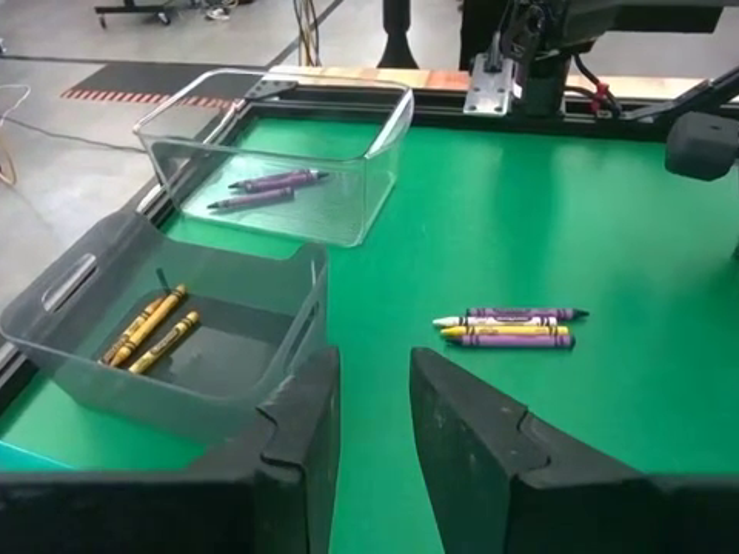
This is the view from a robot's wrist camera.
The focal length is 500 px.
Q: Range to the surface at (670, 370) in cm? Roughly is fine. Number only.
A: 36
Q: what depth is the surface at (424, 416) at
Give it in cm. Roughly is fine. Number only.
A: 9
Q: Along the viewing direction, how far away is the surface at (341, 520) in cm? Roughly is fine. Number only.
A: 29
